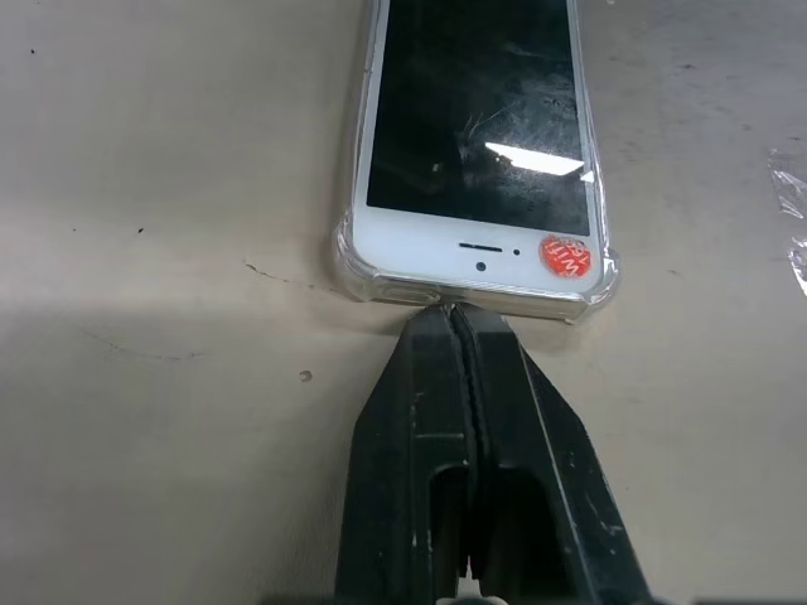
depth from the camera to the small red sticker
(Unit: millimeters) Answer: 107
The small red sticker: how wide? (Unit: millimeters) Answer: 12
